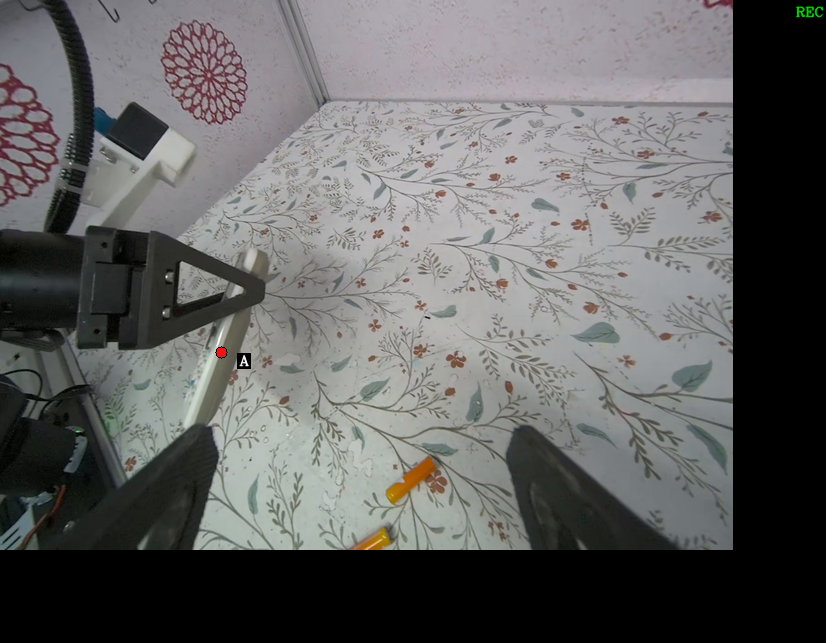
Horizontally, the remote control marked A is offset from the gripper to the left.
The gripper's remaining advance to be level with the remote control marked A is 117 millimetres.
